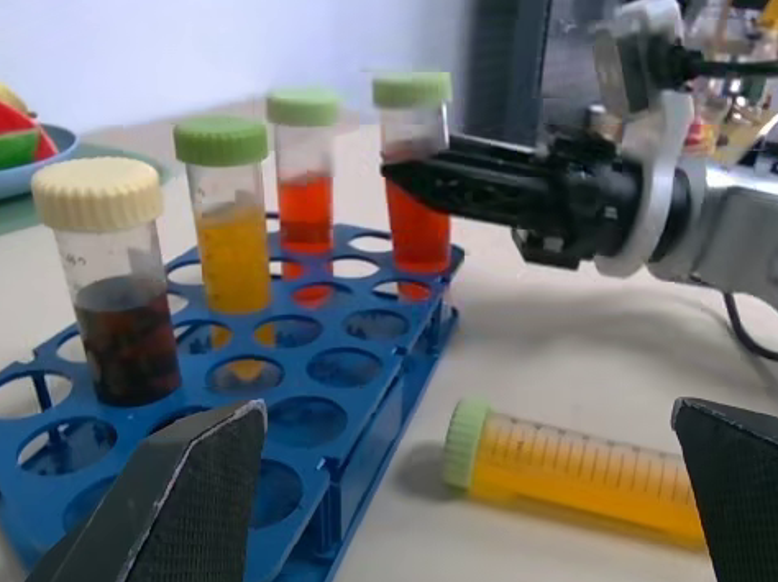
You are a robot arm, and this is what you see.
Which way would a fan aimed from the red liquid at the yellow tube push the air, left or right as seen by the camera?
Right
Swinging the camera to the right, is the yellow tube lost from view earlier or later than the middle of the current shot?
Later
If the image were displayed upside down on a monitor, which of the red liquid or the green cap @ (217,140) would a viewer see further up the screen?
The red liquid
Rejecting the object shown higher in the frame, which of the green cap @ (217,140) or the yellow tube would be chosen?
The yellow tube
